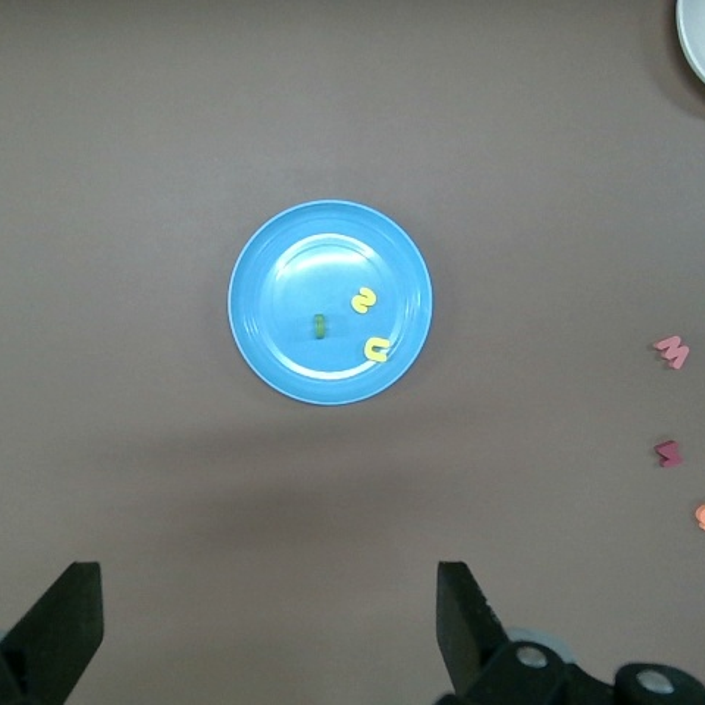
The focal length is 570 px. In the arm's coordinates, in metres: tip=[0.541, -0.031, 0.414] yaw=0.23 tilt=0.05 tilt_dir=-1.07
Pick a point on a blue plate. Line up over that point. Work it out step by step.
Blue plate: at (329, 297)
Going straight down, the gripper lands at: (291, 364)
Error right in the picture ≈ 0.039 m
Error up in the picture ≈ 0.067 m
Picture right, in the arm's axes = (cos(yaw), sin(yaw)) = (cos(0.23), sin(0.23)) = (0.974, 0.228)
Picture up, in the arm's axes = (-sin(yaw), cos(yaw)) = (-0.228, 0.974)
Move = error right × picture right + error up × picture up = 0.039 × (0.974, 0.228) + 0.067 × (-0.228, 0.974) = (0.023, 0.074) m
Target = tip + move = (0.541, -0.031) + (0.023, 0.074) = (0.564, 0.043) m
Distance to move = √(0.023² + 0.074²) = 0.077 m
Lined up already (within 0.02 m)? 0.077 ≥ 0.02, so no
